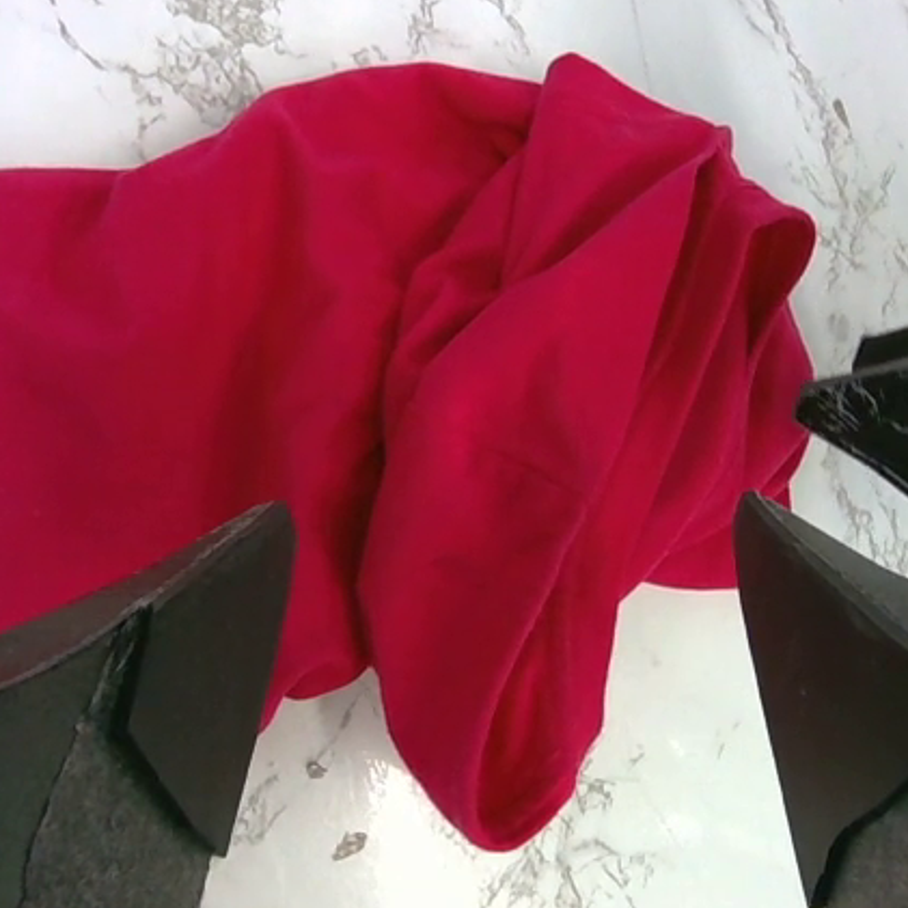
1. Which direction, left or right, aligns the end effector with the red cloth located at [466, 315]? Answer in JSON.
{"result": "left"}
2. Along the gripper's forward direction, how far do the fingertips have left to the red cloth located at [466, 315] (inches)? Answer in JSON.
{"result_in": 4.1}
